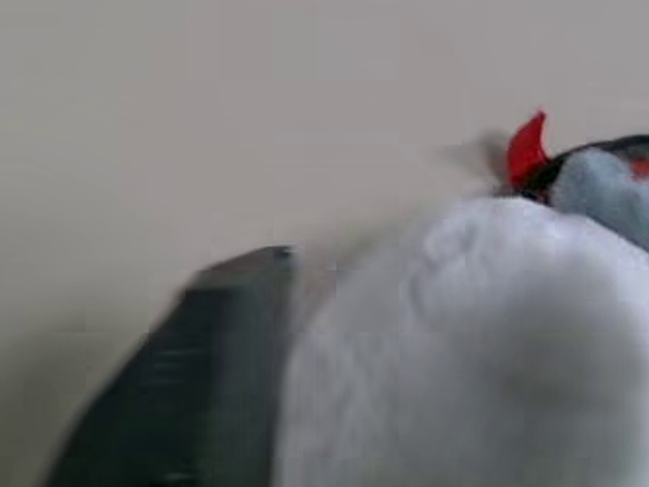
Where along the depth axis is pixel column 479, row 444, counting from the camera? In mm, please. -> Pixel column 479, row 444 sits about 108 mm away.
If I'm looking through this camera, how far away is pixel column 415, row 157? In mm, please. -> About 233 mm.
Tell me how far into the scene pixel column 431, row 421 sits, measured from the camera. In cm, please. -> Somewhere near 10.9 cm.
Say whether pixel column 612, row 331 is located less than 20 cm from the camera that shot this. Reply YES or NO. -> YES
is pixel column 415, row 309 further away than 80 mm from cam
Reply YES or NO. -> YES
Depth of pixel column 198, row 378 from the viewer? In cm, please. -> Somewhere near 7.2 cm.
